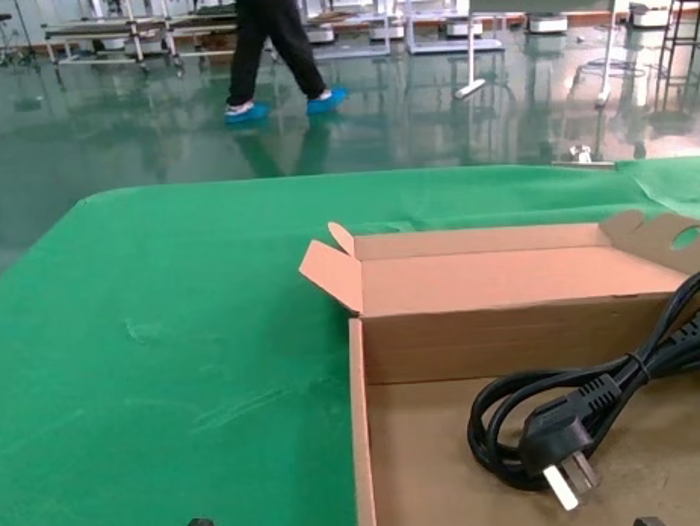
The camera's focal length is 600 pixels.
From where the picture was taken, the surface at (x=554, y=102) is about 344 cm away.
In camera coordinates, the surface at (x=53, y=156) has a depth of 323 cm.
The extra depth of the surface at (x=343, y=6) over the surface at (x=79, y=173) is 189 cm.
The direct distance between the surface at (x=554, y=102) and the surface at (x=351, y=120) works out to 121 cm.
